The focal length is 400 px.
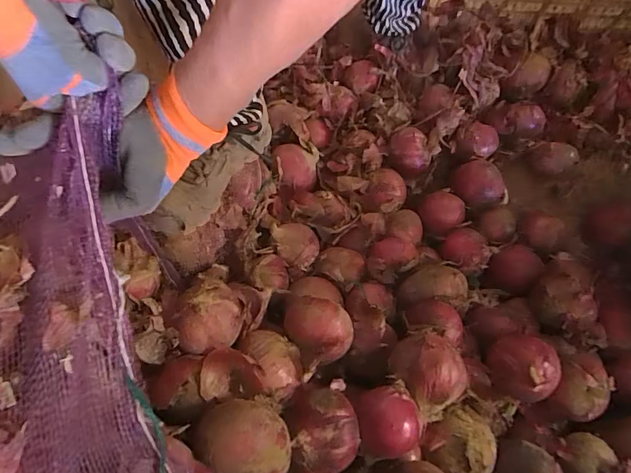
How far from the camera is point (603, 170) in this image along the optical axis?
31.76 inches

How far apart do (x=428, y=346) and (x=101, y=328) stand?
350 mm

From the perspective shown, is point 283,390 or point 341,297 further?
point 341,297

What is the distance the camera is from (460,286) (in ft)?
1.980

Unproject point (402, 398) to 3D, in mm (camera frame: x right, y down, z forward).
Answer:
(96, 180, 449)

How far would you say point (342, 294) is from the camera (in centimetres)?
60.2

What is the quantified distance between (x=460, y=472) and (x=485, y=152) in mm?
528

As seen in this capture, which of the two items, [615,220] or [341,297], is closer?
[341,297]

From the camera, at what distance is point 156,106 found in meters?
0.308

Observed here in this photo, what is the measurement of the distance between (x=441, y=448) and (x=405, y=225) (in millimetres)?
344

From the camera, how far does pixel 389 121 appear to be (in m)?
0.730

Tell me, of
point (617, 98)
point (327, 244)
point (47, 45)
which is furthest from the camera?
point (617, 98)

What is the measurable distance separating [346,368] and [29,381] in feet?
1.183

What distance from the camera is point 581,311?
1.910 feet

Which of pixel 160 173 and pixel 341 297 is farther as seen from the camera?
pixel 341 297

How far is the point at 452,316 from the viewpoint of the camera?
0.548m

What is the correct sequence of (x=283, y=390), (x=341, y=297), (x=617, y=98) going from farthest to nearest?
(x=617, y=98)
(x=341, y=297)
(x=283, y=390)

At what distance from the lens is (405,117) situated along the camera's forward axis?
734 mm

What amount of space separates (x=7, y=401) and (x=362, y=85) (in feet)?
2.266

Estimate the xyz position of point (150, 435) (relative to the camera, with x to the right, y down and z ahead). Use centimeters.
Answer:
(-12.3, 14.9, 30.3)

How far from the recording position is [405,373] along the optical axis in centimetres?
47.1

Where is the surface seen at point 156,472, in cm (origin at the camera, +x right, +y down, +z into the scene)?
(-12.0, 17.8, 30.4)

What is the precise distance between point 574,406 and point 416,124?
1.646 ft
